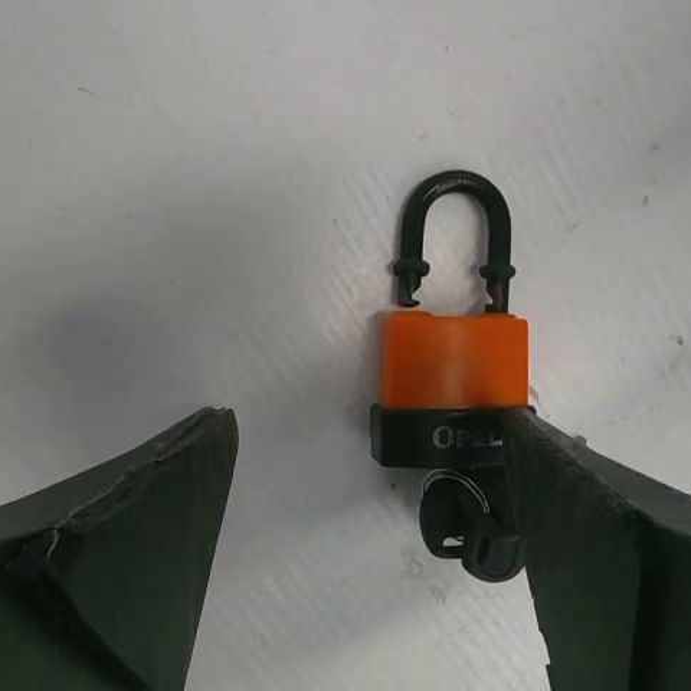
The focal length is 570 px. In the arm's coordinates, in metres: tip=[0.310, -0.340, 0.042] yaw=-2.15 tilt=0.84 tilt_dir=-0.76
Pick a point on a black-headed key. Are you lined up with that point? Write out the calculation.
Black-headed key: pixel (470, 536)
Going straight down, the gripper lands at: (353, 407)
Error right in the picture ≈ 0.030 m
Error up in the picture ≈ -0.034 m
Picture right, in the arm's axes = (cos(yaw), sin(yaw)) = (cos(-2.15), sin(-2.15)) = (-0.547, -0.837)
Picture up, in the arm's axes = (-sin(yaw), cos(yaw)) = (0.837, -0.547)
Move = error right * picture right + error up * picture up = 0.030 * (-0.547, -0.837) + (-0.034) * (0.837, -0.547) = (-0.045, -0.007) m
New position = tip + move = (0.310, -0.340) + (-0.045, -0.007) = (0.265, -0.347) m
Length of the move = sqrt((-0.045)^2 + (-0.007)^2) = 0.046 m
Lined up (within 0.02 m)? 0.046 >= 0.02, so no
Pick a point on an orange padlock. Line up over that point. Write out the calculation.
Orange padlock: pixel (454, 364)
Going straight down, the gripper lands at: (353, 407)
Error right in the picture ≈ 0.023 m
Error up in the picture ≈ 0.014 m
Picture right, in the arm's axes = (cos(yaw), sin(yaw)) = (cos(-2.15), sin(-2.15)) = (-0.547, -0.837)
Picture up, in the arm's axes = (-sin(yaw), cos(yaw)) = (0.837, -0.547)
Move = error right * picture right + error up * picture up = 0.023 * (-0.547, -0.837) + 0.014 * (0.837, -0.547) = (-0.001, -0.027) m
New position = tip + move = (0.310, -0.340) + (-0.001, -0.027) = (0.309, -0.367) m
Length of the move = sqrt((-0.001)^2 + (-0.027)^2) = 0.027 m
Already lined up (within 0.02 m)? 0.027 >= 0.02, so no
